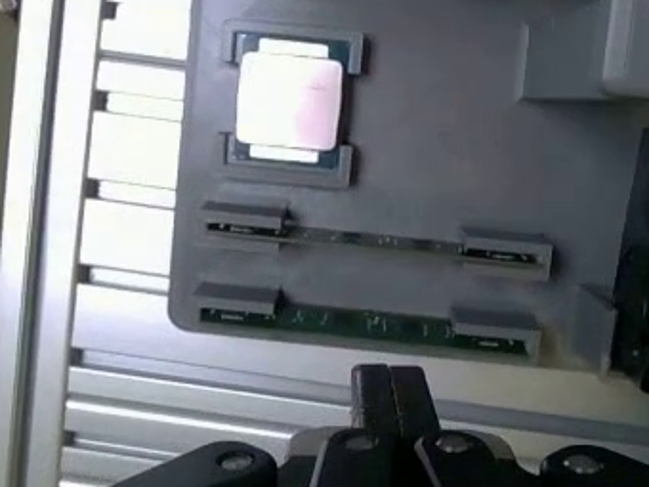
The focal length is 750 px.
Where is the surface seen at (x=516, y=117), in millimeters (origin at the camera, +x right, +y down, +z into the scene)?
(81, -54, 315)

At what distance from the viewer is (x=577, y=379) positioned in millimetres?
343

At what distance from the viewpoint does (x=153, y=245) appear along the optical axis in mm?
342

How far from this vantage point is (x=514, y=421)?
1.142 ft

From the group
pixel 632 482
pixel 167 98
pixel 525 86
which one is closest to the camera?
pixel 632 482

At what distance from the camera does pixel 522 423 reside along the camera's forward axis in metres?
0.349

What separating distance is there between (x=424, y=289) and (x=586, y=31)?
5.76 inches

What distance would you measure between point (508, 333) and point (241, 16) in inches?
6.84

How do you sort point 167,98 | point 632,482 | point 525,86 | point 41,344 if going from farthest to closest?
point 41,344, point 167,98, point 525,86, point 632,482

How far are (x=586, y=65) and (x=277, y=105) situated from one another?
13.3cm

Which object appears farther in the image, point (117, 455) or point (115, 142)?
point (117, 455)

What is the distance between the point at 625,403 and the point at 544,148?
0.410 ft

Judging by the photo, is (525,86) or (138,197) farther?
(138,197)

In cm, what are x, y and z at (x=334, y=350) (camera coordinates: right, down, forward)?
(0.5, 4.8, 34.5)

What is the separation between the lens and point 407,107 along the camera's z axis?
317 millimetres

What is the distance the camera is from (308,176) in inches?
12.37

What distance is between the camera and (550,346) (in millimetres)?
333

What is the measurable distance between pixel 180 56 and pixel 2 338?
0.508 feet

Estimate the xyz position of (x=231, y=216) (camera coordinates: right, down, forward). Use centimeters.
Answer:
(-3.8, -1.1, 30.7)

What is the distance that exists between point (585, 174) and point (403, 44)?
0.312ft

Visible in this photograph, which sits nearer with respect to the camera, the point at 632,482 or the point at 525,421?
the point at 632,482

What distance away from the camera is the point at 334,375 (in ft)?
1.138

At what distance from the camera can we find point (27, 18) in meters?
0.326
